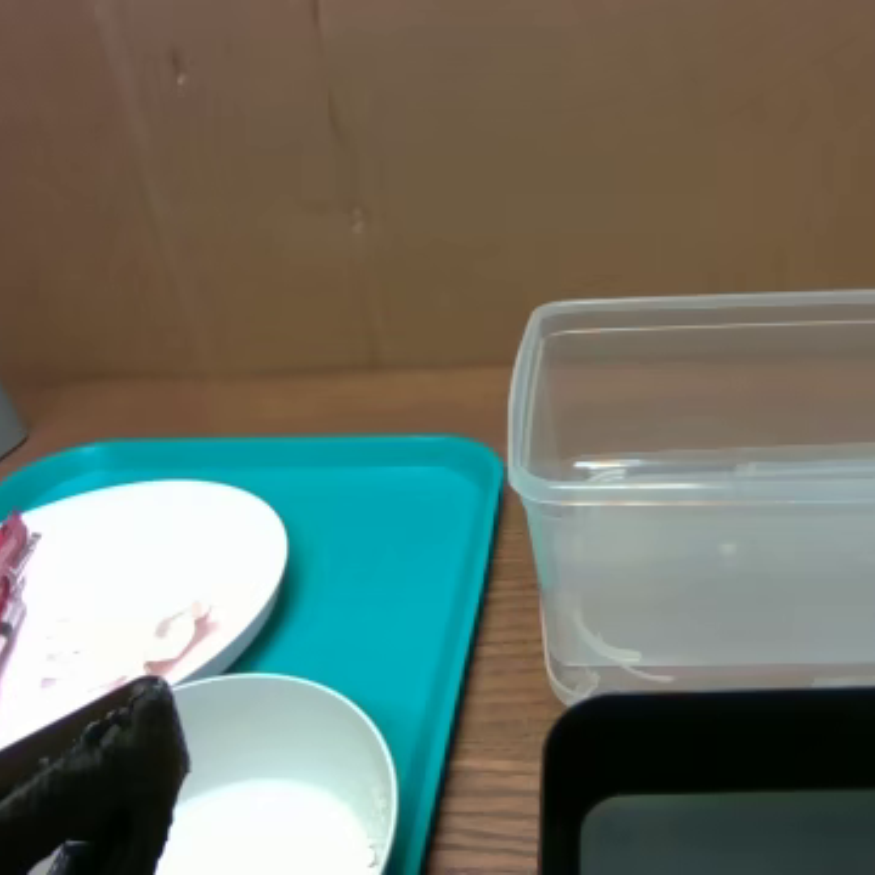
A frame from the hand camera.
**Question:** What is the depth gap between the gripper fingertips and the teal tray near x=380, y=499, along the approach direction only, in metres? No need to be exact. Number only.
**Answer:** 0.33

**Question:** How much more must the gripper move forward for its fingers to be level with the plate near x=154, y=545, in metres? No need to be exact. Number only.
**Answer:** 0.28

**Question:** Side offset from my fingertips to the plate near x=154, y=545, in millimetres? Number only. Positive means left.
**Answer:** +213

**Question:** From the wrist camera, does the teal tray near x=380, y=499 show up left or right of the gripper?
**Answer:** left

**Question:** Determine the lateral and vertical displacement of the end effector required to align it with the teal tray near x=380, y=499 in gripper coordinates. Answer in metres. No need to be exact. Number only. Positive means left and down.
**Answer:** [+0.10, +0.15]

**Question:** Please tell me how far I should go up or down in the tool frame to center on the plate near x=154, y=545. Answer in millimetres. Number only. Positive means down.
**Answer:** +155

